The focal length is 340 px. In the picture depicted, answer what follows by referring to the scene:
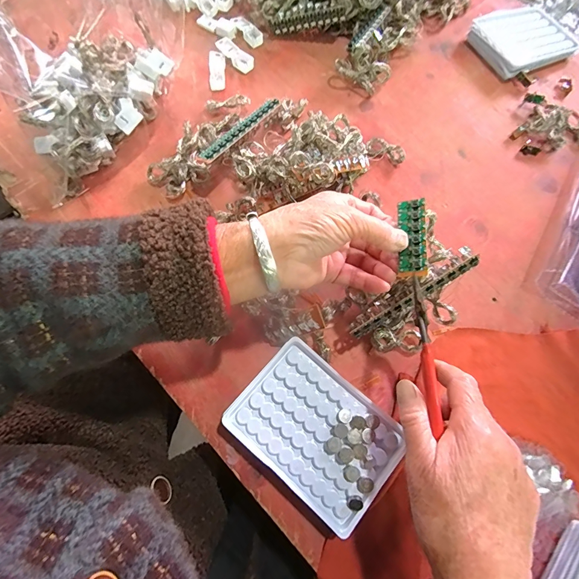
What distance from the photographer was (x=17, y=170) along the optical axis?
0.390m

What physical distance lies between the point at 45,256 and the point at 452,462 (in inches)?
10.78

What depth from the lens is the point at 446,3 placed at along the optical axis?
1.579ft

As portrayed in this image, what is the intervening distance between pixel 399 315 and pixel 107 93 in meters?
0.377

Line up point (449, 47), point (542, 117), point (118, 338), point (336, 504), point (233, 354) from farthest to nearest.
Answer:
point (449, 47), point (542, 117), point (233, 354), point (336, 504), point (118, 338)

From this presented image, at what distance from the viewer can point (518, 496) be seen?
0.680 feet

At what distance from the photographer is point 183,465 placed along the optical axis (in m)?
0.344

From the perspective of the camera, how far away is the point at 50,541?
0.191 metres

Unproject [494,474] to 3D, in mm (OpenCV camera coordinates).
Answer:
(122, 110, 204)

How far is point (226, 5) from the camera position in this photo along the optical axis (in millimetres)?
485

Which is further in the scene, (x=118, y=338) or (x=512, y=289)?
(x=512, y=289)

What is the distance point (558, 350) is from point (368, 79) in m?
0.377

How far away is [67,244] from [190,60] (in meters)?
0.367

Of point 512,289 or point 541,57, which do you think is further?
point 541,57

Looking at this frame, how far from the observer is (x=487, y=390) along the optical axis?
1.050 feet

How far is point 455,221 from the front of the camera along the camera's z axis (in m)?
0.378

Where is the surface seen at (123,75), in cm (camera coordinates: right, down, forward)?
(-17.9, -23.1, 37.2)

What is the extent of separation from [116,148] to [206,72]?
0.154 meters

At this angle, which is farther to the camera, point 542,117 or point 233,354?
point 542,117

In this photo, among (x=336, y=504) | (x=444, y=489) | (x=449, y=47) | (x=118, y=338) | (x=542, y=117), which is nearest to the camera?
(x=444, y=489)

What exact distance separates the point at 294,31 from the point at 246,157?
0.229 meters

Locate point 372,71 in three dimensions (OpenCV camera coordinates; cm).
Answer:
(10.4, -27.4, 43.3)

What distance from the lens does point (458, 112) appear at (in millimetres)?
437
